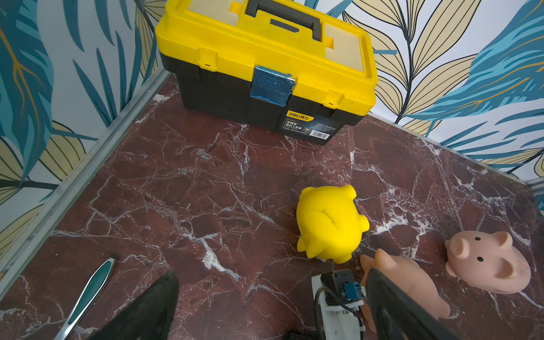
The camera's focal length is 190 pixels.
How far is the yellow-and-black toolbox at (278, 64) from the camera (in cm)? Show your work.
Actual span ≈ 33.8 cm
Edges: (156, 32), (374, 90)
Apparent span = √((374 − 156)² + (90 − 32)²) = 226 px
Distance from the camera = focal length × actual span ÷ apparent span = 190 × 33.8 ÷ 226 = 28.4 cm
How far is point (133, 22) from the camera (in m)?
0.378
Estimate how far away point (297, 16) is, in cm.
33.2
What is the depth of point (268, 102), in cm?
33.9
